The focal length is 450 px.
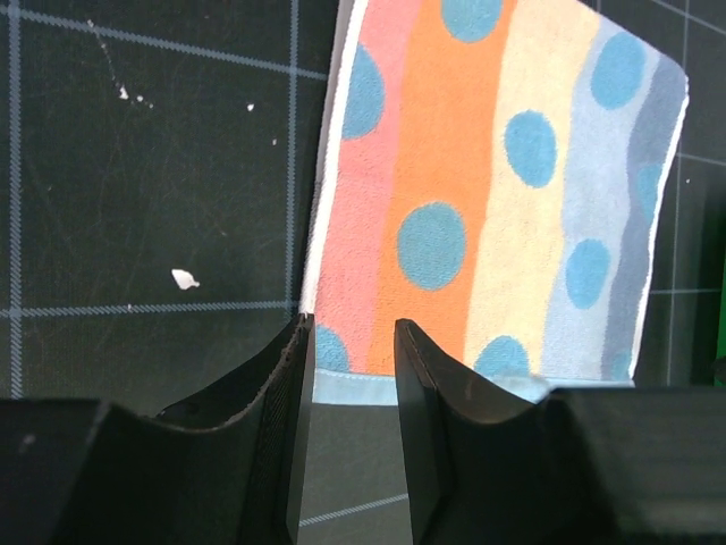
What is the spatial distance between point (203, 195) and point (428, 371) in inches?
5.39

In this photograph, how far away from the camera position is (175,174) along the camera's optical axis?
0.606 feet

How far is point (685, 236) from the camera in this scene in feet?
1.175

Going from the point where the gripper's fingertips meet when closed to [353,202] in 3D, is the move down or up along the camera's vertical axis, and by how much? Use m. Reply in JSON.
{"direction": "up", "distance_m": 0.053}

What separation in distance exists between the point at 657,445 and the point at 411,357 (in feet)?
0.246

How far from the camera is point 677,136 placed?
12.84 inches

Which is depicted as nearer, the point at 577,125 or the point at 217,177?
the point at 217,177

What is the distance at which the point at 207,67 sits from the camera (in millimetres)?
188

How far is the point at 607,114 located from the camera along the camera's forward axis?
300 millimetres

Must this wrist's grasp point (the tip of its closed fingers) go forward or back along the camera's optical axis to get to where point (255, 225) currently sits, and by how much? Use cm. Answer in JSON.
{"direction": "forward", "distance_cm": 5.1}

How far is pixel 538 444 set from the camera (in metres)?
0.039

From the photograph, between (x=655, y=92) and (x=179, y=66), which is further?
(x=655, y=92)

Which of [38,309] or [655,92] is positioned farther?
[655,92]

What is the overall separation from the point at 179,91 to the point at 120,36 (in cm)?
2.8

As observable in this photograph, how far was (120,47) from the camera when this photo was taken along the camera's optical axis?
0.173 m

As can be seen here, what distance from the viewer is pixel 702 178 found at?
0.366 m

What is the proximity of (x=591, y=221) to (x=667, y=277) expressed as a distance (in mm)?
111

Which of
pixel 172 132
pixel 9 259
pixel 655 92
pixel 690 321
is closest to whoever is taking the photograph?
pixel 9 259

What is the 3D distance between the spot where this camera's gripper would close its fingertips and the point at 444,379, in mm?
62

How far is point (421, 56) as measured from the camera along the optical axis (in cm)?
23.1

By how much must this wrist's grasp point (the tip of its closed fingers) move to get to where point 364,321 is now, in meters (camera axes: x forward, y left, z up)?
(0.070, -0.004, -0.005)

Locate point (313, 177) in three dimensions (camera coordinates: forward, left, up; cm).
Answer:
(21.2, 2.4, 4.6)

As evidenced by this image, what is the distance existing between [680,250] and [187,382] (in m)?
0.376

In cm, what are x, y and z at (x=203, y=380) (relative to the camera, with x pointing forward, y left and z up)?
(19.3, 7.0, -4.6)

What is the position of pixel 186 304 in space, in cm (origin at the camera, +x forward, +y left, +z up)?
(18.9, 7.5, -1.3)

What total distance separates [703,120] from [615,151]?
0.427 feet

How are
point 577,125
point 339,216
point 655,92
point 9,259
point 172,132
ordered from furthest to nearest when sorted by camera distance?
1. point 655,92
2. point 577,125
3. point 339,216
4. point 172,132
5. point 9,259
